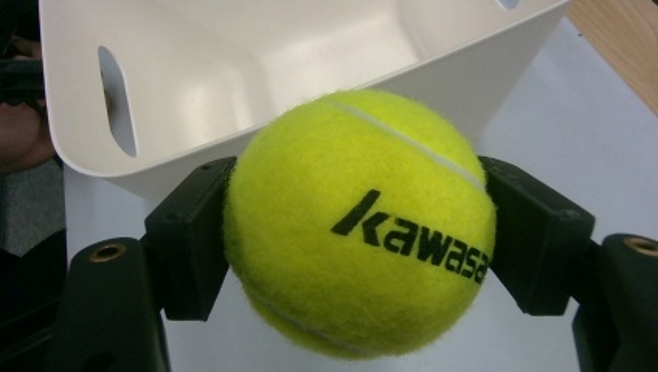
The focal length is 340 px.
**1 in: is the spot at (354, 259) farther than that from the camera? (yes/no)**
Yes.

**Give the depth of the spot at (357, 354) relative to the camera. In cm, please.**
~7 cm.

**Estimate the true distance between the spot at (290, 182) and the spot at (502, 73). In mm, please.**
~161 mm.

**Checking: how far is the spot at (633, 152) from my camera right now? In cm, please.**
~27 cm.

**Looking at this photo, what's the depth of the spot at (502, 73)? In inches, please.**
~7 in.

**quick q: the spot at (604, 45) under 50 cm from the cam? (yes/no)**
Yes.

